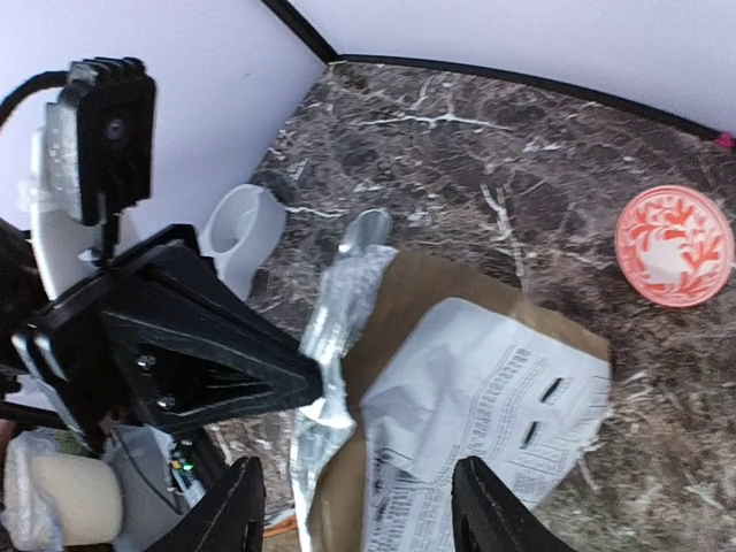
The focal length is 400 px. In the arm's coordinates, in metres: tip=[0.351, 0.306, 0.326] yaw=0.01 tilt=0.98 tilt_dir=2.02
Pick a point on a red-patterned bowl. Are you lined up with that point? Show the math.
Red-patterned bowl: pixel (673, 235)
Where the gripper would land if it went straight down: (535, 437)
Error right in the picture ~ 0.176 m
Error up in the picture ~ 0.165 m
Picture right, in the arm's axes = (cos(yaw), sin(yaw)) = (cos(0.01), sin(0.01)) = (1.000, 0.010)
Picture up, in the arm's axes = (-sin(yaw), cos(yaw)) = (-0.010, 1.000)
Move = error right * picture right + error up * picture up = 0.176 * (1.000, 0.010) + 0.165 * (-0.010, 1.000) = (0.174, 0.167) m
Target = tip + move = (0.351, 0.306) + (0.174, 0.167) = (0.525, 0.473) m
Distance to move = sqrt(0.174**2 + 0.167**2) = 0.241 m
Lined up (within 0.02 m)? 0.241 >= 0.02, so no
